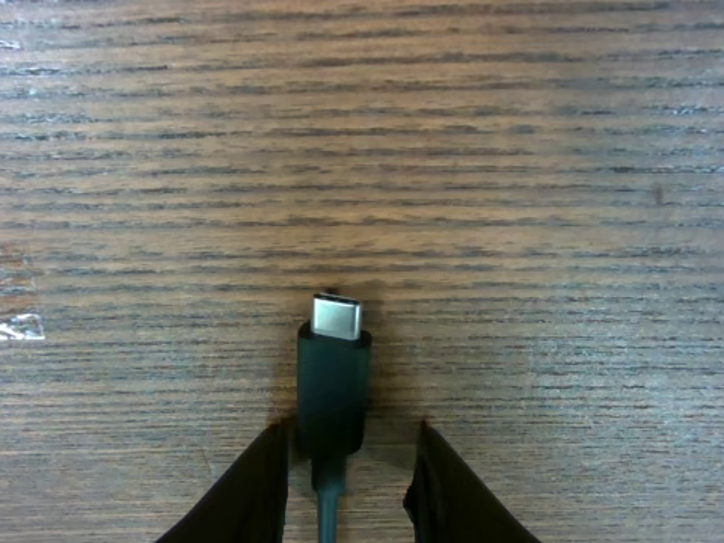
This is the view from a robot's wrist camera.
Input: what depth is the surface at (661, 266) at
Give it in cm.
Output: 8.2
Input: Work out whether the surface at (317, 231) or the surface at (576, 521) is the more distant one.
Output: surface at (576, 521)
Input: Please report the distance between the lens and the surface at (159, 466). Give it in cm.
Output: 9.6
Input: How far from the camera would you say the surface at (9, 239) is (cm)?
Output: 7.6
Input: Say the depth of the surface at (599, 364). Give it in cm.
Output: 8.9
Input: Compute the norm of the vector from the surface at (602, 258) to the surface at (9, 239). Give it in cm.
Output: 9.6
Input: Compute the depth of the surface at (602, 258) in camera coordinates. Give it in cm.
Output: 8.1
